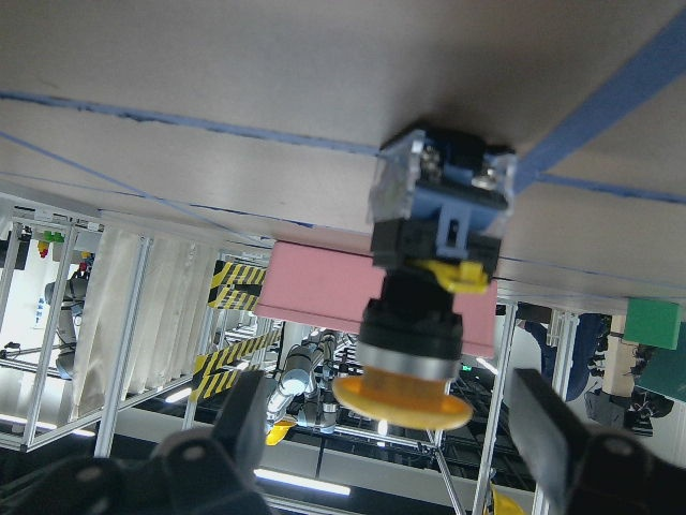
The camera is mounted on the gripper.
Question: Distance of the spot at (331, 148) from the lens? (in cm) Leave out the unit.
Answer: 17.0

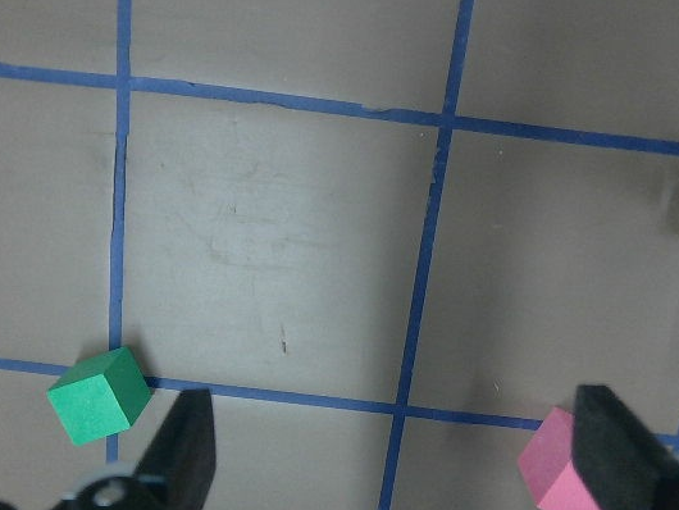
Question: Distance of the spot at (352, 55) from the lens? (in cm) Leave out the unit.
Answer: 43.1

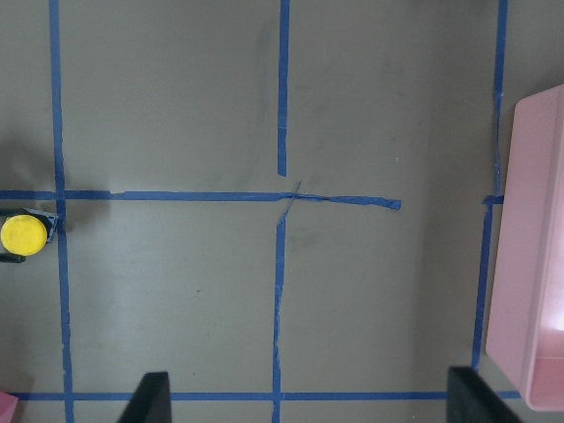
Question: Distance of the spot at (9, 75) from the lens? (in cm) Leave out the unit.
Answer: 47.8

